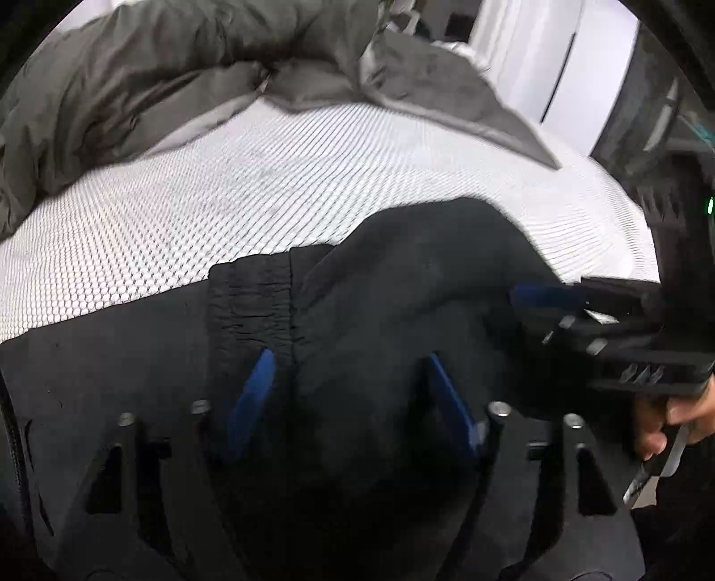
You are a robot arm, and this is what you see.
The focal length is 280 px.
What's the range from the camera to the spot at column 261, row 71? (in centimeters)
44.2 cm, roughly.
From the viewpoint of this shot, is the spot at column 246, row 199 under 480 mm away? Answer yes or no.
yes
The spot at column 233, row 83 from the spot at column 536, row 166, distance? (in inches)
Close to 25.8 in.
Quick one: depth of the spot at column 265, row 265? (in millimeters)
It's about 164 mm away.
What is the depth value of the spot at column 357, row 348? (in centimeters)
I'd estimate 14.0 cm.
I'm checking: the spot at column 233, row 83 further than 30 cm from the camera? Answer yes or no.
yes
